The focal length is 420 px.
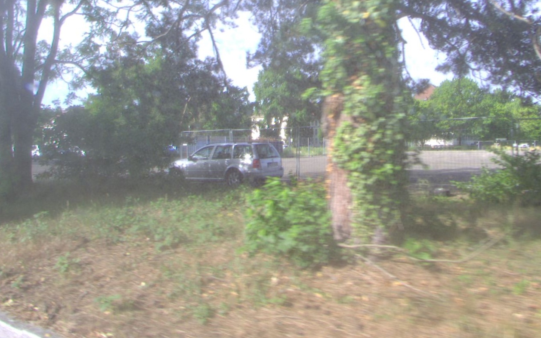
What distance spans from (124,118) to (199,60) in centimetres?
240

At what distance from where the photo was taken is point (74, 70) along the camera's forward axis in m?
14.1

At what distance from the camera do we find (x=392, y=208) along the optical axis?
154 inches

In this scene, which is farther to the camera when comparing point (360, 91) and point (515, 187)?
point (515, 187)

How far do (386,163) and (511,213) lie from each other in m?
4.31

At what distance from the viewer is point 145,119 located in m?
11.6

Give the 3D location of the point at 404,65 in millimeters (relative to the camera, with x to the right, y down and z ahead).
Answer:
(1269, -944, 3887)

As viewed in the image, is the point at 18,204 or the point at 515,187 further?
the point at 18,204

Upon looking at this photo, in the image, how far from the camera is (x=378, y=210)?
383cm

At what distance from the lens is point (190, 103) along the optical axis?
1211cm

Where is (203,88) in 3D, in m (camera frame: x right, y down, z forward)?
(-1.80, -2.10, 11.46)

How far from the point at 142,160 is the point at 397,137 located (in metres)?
9.07

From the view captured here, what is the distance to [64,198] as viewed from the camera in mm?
10737

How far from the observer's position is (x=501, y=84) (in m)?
11.0

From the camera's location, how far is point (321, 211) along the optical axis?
4.26m

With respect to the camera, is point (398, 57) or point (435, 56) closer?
point (398, 57)

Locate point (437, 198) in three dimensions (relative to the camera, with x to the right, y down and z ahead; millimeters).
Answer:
(3759, 649, 9334)

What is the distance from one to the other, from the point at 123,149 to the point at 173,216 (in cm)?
461

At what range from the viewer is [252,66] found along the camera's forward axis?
1280cm

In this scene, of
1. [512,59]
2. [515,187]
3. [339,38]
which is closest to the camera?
[339,38]

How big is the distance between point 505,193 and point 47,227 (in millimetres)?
8710

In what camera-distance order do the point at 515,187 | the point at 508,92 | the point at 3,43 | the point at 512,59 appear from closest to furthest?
the point at 515,187 < the point at 3,43 < the point at 508,92 < the point at 512,59

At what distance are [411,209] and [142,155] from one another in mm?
8571
